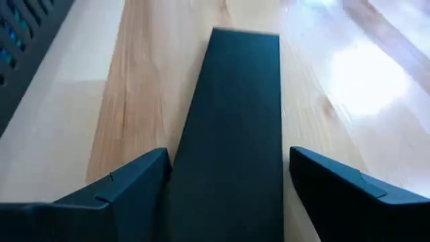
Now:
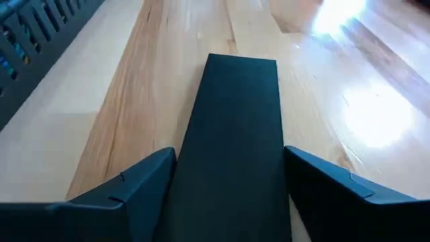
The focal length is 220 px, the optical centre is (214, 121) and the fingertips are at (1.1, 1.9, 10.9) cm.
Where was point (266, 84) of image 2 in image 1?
[268, 63]
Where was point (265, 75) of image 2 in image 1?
[268, 52]
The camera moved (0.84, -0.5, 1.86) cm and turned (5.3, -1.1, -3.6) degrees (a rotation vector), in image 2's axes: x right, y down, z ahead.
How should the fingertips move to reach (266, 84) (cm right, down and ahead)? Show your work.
Match in image 1: (268, 63)
Lens distortion: small
Without the rotation = (268, 63) rotated by (-5.3, 1.1, 3.6) degrees = (274, 88)
Shift in x = 274 - 266 = 8 px, too small to triangulate
Depth by eye ≈ 14.8 cm
Right of the camera = (x - centre x) × depth / focal length = (266 - 214) × 14.8 / 220 = 3.5 cm
Down from the camera = (y - centre y) × depth / focal length = (84 - 121) × 14.8 / 220 = -2.5 cm
Offset = (right, down, depth) - fingertips = (3.5, -2.5, 14.8) - (1.1, 1.9, 10.9) = (2.4, -4.4, 3.9) cm
Is that point where the fingertips would close? no
